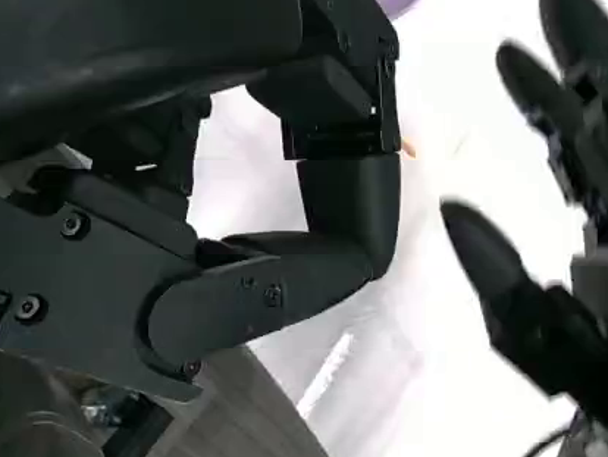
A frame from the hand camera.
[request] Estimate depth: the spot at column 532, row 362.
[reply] 21.1 cm.
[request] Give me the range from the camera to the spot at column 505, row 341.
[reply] 21.5 cm.
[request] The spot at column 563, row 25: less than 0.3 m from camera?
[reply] Yes.
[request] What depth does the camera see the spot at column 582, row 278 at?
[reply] 21.9 cm.
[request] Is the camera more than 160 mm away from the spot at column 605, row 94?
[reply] Yes.
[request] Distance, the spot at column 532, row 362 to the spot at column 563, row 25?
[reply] 12.7 cm.
